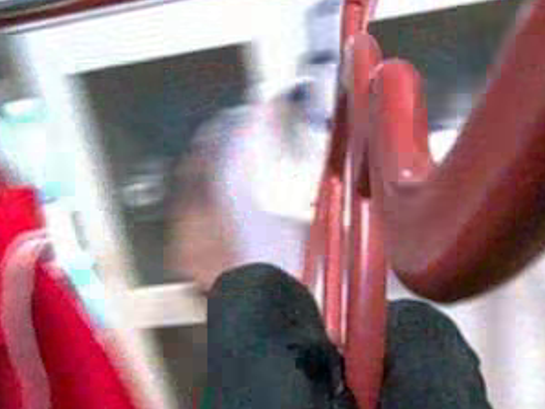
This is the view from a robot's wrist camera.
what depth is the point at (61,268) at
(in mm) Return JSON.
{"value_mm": 364}
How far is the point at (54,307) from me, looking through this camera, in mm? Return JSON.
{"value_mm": 356}
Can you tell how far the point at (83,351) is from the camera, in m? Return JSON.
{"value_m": 0.353}
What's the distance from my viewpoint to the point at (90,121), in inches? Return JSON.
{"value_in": 36.2}
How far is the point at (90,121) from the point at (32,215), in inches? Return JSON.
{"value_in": 21.6}
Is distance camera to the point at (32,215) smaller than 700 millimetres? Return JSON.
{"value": true}
